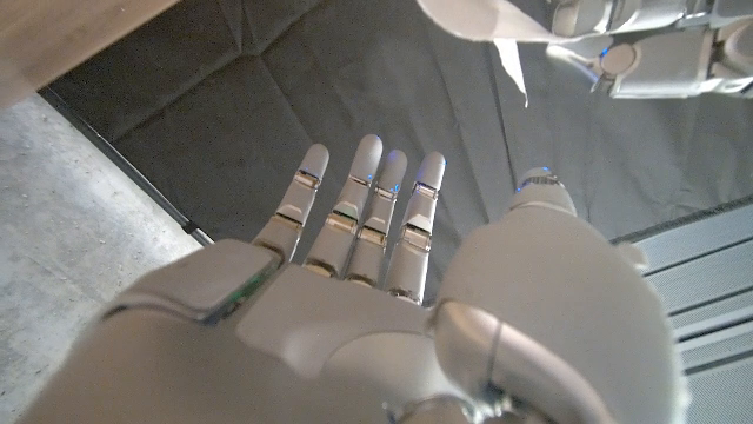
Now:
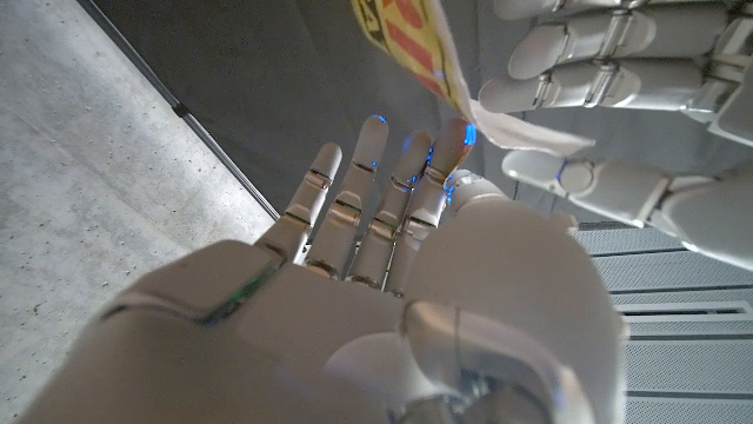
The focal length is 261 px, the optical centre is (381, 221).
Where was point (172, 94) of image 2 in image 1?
[182, 214]
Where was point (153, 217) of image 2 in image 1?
hidden
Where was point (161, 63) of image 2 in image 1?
[173, 188]
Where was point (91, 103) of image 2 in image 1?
[105, 236]
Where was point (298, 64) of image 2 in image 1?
[297, 159]
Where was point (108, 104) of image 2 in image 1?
[121, 235]
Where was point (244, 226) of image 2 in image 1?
hidden
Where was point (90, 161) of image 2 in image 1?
[98, 293]
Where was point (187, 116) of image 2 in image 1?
[195, 231]
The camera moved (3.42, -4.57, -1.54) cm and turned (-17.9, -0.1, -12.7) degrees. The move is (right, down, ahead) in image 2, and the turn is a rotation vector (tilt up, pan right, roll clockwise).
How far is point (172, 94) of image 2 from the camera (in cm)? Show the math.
Match in image 1: (182, 214)
Lens distortion: small, but non-square pixels can throw off triangulation
Depth by eye ≈ 61.4 cm
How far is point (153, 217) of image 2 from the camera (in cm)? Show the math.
Match in image 1: hidden, so can't triangulate
Depth by eye ≈ 62.8 cm
